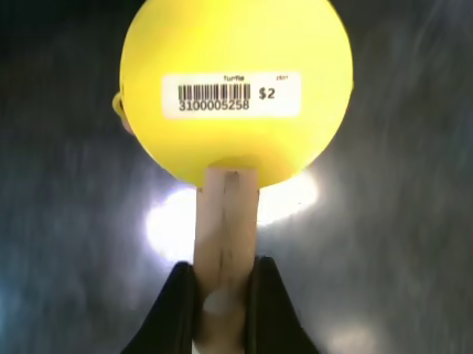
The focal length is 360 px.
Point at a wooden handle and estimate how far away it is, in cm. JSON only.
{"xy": [228, 195], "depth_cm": 9.0}
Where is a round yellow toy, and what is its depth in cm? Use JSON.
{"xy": [233, 98], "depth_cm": 9.1}
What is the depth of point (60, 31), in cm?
23.8
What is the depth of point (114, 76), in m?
0.245
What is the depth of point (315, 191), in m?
0.261
